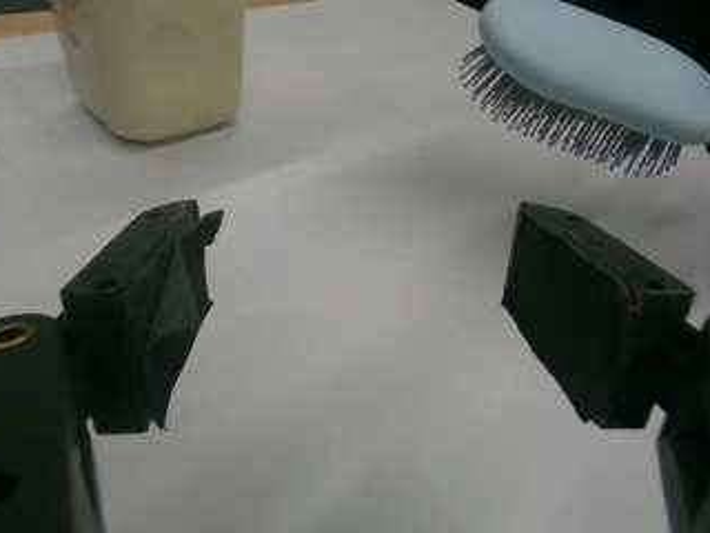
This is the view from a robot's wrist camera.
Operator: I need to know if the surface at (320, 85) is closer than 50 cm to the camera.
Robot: Yes.
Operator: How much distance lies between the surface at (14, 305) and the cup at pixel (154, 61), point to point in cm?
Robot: 13.1
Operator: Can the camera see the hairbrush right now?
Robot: Yes.
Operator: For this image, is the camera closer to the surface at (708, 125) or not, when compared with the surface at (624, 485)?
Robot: No.
